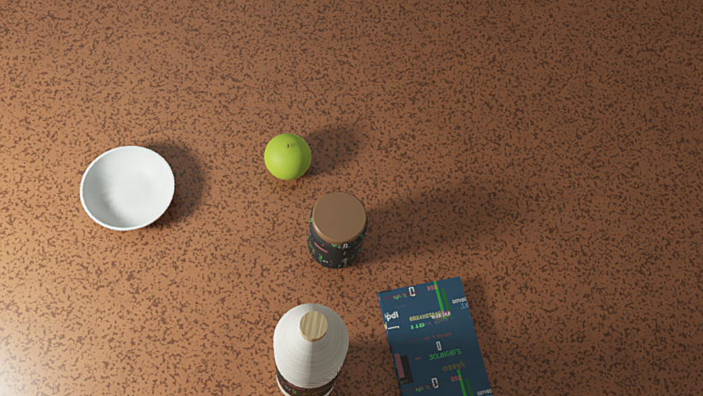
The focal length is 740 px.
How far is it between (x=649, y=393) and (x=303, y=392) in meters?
0.537

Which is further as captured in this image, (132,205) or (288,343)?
(132,205)

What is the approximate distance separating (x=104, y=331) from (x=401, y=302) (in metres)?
0.437

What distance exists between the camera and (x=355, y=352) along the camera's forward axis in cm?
109.3

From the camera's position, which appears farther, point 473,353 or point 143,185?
point 143,185

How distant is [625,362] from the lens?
3.670 ft

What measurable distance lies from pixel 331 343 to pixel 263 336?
290mm

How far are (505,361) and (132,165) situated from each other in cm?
65.4

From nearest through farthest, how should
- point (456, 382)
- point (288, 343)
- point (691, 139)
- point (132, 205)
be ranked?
1. point (288, 343)
2. point (456, 382)
3. point (132, 205)
4. point (691, 139)

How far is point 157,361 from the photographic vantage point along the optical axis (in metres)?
1.065

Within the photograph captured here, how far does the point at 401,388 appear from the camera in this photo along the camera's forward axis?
3.479 ft

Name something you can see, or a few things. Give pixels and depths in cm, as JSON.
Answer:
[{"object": "book", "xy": [435, 346], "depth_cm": 108.6}, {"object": "bottle", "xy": [309, 352], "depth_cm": 81.5}, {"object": "jar", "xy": [337, 229], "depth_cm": 103.3}, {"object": "bowl", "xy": [126, 188], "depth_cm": 115.9}]

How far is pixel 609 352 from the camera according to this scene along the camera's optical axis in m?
1.123

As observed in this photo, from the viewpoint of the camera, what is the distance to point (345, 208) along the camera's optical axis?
3.434 ft

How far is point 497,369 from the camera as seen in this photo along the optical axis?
109.9 centimetres

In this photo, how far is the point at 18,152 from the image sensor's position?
1172 mm

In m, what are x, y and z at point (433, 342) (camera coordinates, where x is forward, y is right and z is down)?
(1.088, 0.121, 0.214)

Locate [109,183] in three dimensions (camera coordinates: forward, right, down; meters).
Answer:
(1.158, -0.378, -0.023)
